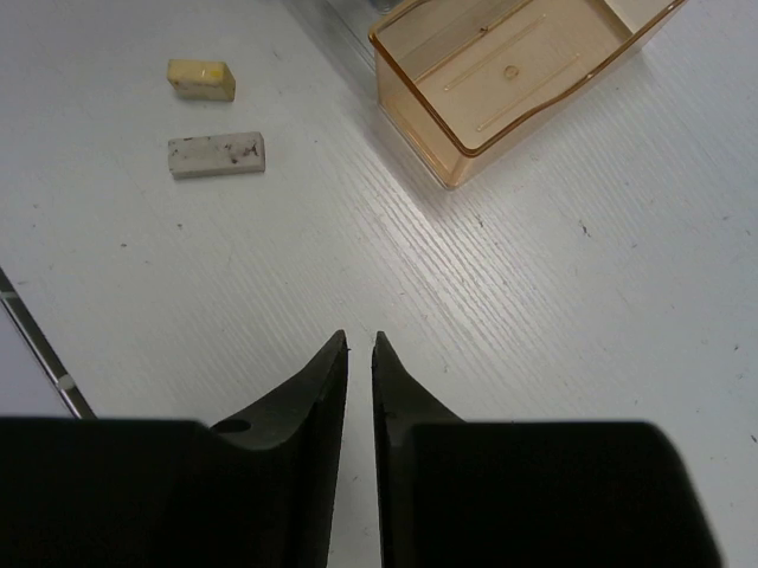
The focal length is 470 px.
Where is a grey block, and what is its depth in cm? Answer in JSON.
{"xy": [216, 155], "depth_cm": 26.5}
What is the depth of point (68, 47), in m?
0.284
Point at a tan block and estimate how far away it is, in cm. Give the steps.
Position in the image: (199, 79)
Endpoints: (168, 78), (235, 82)
Span in pixels = sqrt((235 - 168)^2 + (82 - 78)^2) = 67 px
Real span ≈ 3.7 cm
Depth = focal length * real span / span in pixels = 470 * 3.7 / 67 = 26.0 cm
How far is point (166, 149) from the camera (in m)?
0.278
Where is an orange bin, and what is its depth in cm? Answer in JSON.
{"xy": [498, 65], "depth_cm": 28.1}
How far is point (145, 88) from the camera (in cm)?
28.1
